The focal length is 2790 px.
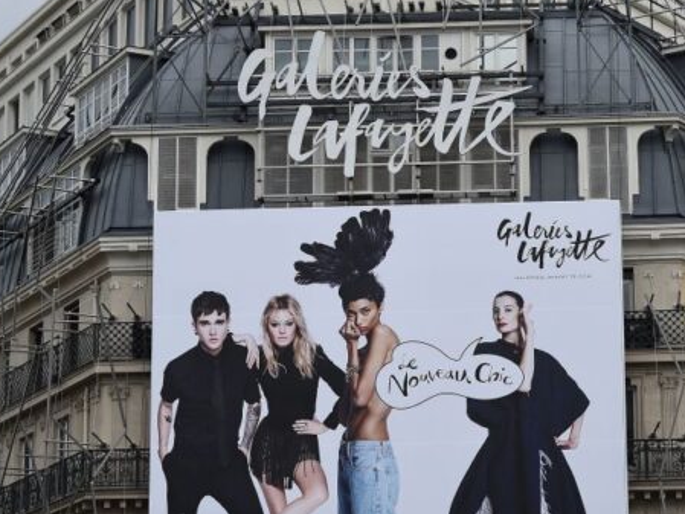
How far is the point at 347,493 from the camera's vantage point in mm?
68208

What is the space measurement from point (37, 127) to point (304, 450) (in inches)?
599

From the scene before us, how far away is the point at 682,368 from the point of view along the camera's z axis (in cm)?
7056

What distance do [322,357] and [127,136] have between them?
8.69 meters

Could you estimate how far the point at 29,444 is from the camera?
76.2 meters

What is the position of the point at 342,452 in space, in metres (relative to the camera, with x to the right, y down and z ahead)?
(0.00, 4.80, 68.58)

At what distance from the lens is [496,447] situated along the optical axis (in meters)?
68.1

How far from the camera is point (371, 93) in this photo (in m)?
72.1

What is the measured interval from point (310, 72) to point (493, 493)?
40.4 feet

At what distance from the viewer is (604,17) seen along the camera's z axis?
7482cm

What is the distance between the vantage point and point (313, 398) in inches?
2723

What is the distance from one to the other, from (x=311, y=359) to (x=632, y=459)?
841 centimetres

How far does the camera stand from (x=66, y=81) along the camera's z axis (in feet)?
252

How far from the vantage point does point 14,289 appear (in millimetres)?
77537

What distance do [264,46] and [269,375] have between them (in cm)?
978

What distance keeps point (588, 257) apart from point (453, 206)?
365cm

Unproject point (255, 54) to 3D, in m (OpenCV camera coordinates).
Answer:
(-2.26, -5.28, 72.66)

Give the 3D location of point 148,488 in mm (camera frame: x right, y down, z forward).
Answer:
(-4853, 5809, 70039)
